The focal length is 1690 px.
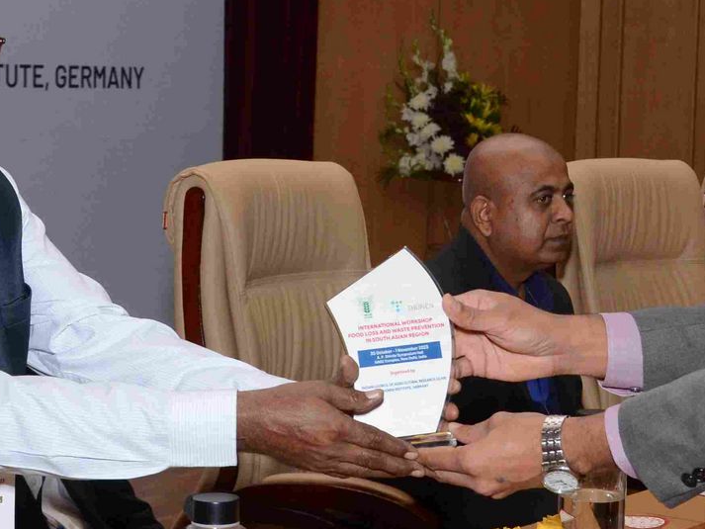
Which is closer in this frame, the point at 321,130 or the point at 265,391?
the point at 265,391

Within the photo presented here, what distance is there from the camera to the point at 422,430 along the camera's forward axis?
2111 millimetres

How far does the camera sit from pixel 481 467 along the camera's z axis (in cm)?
196

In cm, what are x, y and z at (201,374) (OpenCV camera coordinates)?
(-21, 15, 235)

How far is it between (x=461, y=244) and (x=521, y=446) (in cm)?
175

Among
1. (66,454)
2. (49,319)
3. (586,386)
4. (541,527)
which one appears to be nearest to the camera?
(541,527)

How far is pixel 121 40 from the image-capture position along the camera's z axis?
6597mm

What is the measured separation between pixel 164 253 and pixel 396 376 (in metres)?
4.91

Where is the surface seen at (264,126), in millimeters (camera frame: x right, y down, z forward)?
(-393, -623, 7626)

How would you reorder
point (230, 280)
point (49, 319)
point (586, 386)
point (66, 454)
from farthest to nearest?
1. point (586, 386)
2. point (230, 280)
3. point (49, 319)
4. point (66, 454)

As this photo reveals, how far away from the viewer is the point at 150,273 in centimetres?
684

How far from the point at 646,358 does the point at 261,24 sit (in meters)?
5.73

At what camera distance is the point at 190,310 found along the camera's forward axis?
3.32 m

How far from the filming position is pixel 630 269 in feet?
14.5

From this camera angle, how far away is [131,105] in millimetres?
6649

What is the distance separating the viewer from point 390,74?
8.34 metres

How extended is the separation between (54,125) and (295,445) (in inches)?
173

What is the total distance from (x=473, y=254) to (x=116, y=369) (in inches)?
55.8

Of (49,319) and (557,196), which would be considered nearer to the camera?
(49,319)

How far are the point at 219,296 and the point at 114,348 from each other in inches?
36.3

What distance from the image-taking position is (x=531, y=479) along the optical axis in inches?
77.1

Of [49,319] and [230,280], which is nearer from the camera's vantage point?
[49,319]

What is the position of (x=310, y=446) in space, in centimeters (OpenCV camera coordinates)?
(-5, 22, 207)
